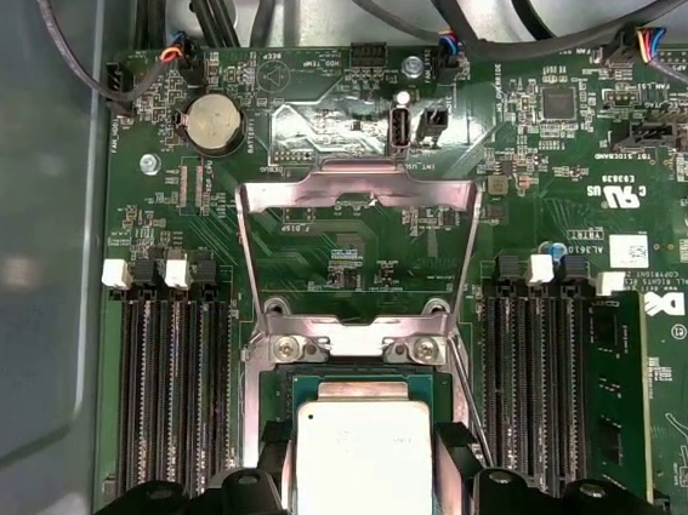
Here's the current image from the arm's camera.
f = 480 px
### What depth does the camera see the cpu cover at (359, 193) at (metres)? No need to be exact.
0.17

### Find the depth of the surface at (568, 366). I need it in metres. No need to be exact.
0.16

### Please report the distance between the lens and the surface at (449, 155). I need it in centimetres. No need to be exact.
17

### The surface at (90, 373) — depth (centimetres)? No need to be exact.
16

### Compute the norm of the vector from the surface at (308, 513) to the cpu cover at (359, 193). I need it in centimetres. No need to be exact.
11

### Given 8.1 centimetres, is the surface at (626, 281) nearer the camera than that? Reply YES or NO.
NO

